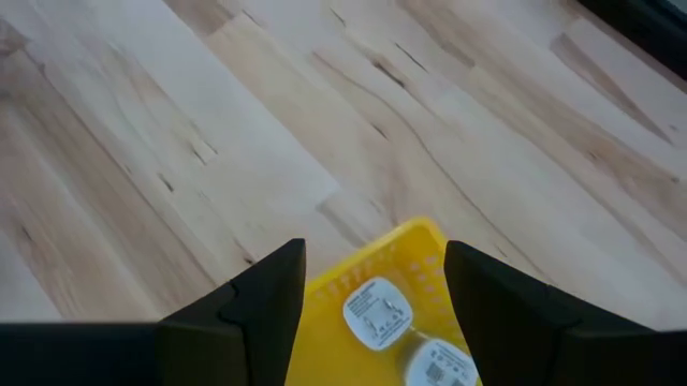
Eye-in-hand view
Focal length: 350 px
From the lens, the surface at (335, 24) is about 10 inches away.
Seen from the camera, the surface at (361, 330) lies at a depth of 7 inches.
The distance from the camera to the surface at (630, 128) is 9 inches.
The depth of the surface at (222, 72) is 10 inches.
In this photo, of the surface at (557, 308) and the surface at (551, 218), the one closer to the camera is the surface at (557, 308).
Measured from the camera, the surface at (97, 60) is 10 inches away.
